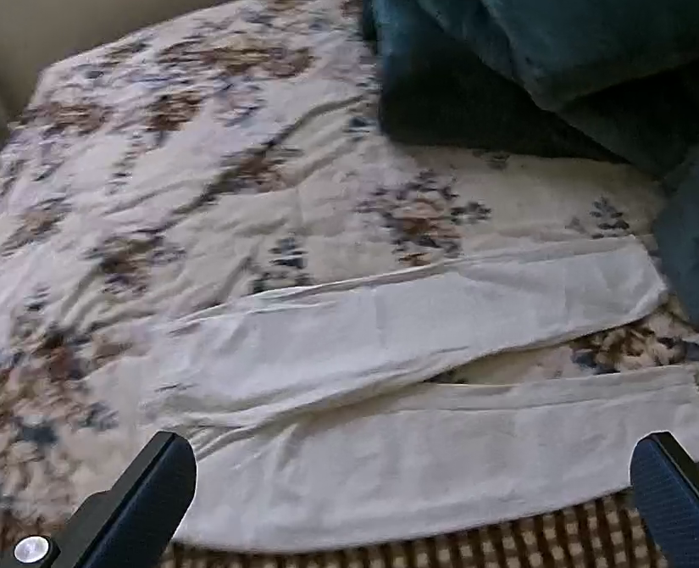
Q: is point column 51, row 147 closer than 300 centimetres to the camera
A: Yes.
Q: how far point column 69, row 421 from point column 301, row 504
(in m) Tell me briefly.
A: The distance separating point column 69, row 421 and point column 301, row 504 is roughly 0.459 metres.
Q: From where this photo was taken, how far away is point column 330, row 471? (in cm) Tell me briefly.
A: Along the camera's viewing axis, point column 330, row 471 is 70.3 centimetres out.
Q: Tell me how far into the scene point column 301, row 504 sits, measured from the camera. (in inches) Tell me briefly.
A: The range from the camera to point column 301, row 504 is 26.6 inches.
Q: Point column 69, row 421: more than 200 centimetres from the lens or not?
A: No.
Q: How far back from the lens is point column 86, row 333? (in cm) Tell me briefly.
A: The z-distance from the camera to point column 86, row 333 is 91.3 centimetres.
